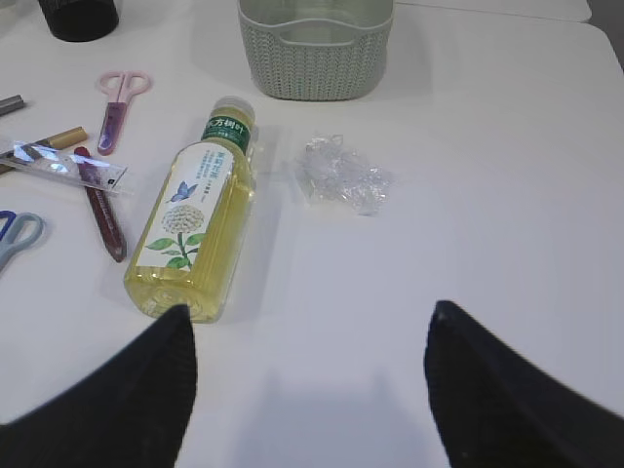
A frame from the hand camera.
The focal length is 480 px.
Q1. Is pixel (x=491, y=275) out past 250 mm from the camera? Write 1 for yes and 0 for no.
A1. 1

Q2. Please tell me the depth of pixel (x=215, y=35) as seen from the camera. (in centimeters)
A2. Maybe 57.9 cm.

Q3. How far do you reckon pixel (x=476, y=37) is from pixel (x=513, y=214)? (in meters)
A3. ~0.278 m

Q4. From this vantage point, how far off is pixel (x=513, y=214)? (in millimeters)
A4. Close to 427 mm.

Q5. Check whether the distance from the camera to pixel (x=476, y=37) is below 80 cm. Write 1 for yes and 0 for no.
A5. 1

